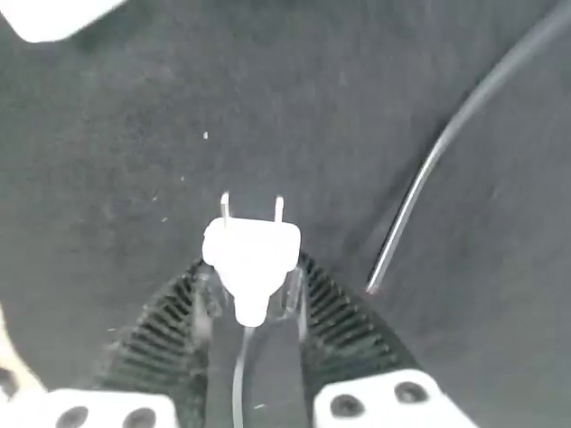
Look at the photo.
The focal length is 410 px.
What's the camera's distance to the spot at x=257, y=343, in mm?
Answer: Approximately 190 mm.
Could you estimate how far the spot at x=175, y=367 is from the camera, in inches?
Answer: Approximately 3.4 in.
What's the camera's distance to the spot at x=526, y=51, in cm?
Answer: Approximately 13.6 cm.
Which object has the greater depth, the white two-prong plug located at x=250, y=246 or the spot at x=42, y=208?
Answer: The spot at x=42, y=208.
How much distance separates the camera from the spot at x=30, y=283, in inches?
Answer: Approximately 6.7 in.
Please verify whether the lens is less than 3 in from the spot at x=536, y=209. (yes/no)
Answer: No.
